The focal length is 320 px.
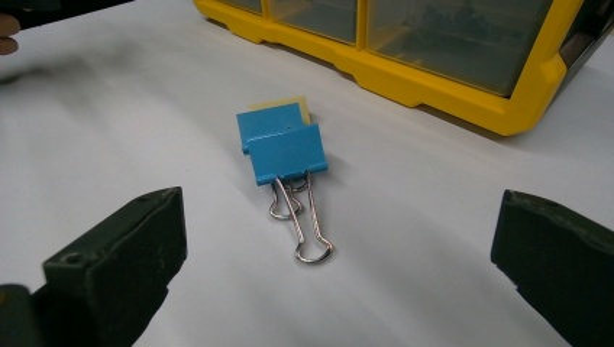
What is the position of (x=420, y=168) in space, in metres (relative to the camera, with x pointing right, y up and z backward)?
(0.070, 0.003, -0.192)

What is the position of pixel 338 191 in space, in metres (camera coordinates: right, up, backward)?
(0.018, -0.011, -0.186)

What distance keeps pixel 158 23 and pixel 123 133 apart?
244 mm

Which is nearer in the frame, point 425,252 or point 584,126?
point 425,252

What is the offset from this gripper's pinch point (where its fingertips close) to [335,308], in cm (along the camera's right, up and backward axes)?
(0.4, -5.3, -2.7)

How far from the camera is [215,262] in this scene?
161 millimetres

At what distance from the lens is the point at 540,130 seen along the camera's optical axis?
20.7 cm

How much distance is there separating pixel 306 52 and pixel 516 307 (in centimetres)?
25.0

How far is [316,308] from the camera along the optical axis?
0.140 m

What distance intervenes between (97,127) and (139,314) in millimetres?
242

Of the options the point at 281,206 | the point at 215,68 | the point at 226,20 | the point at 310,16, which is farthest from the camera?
the point at 226,20

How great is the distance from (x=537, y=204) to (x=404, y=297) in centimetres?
8.0

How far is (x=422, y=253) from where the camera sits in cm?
15.4

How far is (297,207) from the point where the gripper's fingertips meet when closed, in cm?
7.0

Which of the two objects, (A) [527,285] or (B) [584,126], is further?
(B) [584,126]

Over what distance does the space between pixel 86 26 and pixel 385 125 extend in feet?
1.466

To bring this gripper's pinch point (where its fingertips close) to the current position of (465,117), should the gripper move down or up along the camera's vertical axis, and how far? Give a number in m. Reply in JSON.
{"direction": "up", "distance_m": 0.043}

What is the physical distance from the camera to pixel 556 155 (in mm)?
190

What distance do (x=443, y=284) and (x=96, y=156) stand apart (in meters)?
0.243

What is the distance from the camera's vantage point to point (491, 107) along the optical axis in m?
0.191

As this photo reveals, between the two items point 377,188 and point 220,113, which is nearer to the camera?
point 377,188

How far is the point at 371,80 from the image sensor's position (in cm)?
24.8

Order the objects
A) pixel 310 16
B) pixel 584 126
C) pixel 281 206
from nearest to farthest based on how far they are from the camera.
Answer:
pixel 281 206
pixel 584 126
pixel 310 16

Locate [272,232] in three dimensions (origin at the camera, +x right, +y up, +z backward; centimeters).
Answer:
(-1.8, -3.2, -17.0)

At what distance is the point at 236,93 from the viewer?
274 mm

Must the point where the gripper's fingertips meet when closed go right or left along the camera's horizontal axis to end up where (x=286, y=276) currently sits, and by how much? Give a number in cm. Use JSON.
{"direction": "left", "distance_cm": 1.9}

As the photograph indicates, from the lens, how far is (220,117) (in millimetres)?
250
